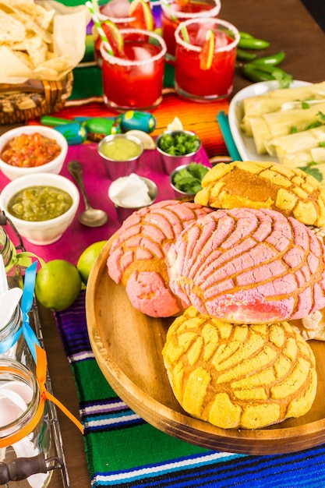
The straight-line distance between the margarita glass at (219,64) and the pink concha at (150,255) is 16.3 inches.
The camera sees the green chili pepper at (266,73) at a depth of 44.2 inches.
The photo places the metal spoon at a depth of 36.4 inches.
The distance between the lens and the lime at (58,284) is 31.5 inches.
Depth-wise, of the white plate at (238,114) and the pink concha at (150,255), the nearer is the pink concha.
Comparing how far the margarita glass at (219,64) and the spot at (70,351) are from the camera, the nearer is the spot at (70,351).
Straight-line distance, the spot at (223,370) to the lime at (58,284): 8.5 inches.
